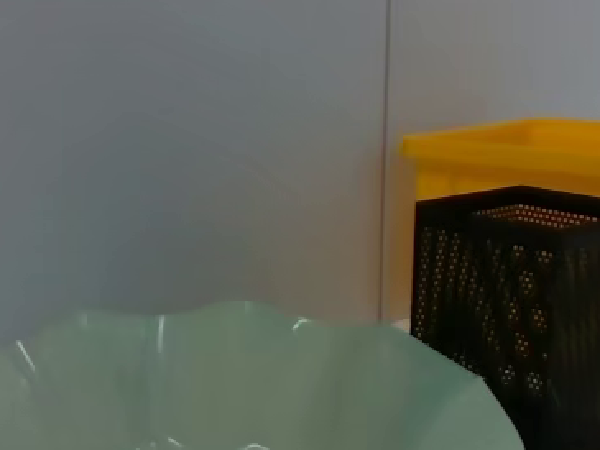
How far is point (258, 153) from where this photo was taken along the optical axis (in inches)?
20.61

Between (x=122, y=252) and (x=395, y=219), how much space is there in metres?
0.20

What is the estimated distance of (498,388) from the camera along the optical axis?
409 mm

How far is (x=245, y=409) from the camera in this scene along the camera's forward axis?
431mm

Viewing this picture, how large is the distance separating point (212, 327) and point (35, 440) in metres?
0.09

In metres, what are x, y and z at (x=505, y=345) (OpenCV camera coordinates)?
(0.082, 0.048, 0.405)

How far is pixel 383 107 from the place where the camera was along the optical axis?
0.59 m

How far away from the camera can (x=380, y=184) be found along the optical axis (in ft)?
1.97

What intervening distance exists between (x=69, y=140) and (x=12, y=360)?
10.1 centimetres

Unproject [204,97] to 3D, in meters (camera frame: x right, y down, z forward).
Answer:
(-0.047, -0.062, 0.491)

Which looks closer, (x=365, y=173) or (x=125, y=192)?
(x=125, y=192)

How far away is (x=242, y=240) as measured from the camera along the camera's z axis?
523mm

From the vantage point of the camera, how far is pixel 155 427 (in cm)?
42.6

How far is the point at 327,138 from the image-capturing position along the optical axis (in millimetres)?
560

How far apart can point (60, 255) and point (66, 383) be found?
0.202 feet

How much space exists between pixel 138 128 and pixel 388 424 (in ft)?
0.59

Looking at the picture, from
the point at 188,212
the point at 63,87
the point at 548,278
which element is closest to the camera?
the point at 548,278

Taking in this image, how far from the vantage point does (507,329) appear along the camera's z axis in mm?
403

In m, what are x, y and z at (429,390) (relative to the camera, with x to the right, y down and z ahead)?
(0.049, 0.063, 0.384)

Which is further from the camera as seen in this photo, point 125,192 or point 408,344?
point 125,192

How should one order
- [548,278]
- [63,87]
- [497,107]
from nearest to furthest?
[548,278], [63,87], [497,107]

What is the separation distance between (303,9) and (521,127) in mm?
191

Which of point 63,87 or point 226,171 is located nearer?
point 63,87
